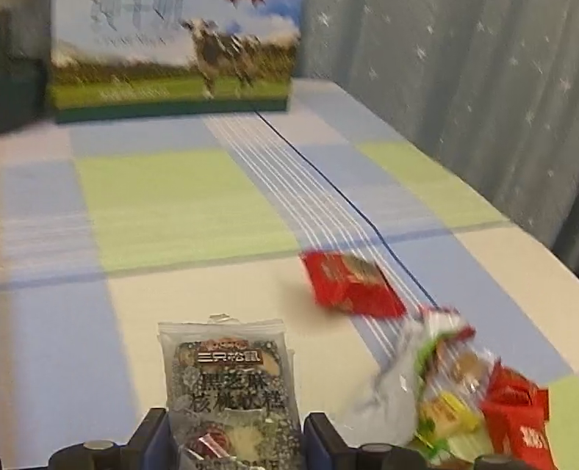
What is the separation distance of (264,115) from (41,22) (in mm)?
277

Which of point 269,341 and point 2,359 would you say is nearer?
point 269,341

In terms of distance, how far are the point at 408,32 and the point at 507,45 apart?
307 mm

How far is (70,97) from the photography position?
53.3 centimetres

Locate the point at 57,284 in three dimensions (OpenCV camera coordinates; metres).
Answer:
(-0.153, 0.031, 0.340)

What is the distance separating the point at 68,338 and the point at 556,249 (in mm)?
1424

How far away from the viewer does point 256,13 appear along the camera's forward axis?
57.6 cm

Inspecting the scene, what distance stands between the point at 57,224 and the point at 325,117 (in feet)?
1.23

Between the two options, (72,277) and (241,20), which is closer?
(72,277)

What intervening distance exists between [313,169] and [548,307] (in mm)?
256

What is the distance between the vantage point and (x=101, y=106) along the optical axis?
0.56 meters

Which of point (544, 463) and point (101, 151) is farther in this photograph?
point (101, 151)

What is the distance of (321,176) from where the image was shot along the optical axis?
1.727 ft

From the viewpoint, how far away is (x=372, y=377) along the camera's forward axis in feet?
1.04

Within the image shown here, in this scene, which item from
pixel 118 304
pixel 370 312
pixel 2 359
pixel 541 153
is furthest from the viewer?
pixel 541 153

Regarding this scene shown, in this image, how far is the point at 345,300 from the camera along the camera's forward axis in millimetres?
350

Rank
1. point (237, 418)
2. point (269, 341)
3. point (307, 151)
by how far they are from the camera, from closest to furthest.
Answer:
point (237, 418), point (269, 341), point (307, 151)

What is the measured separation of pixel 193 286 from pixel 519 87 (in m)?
0.99

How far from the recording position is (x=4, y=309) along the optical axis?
311 millimetres

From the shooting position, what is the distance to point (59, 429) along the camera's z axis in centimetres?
24.9

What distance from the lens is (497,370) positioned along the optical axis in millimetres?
319

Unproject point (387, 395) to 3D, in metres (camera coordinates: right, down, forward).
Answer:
(0.055, 0.087, 0.291)

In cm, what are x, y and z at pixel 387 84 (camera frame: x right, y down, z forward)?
(17.5, -26.7, 93.9)
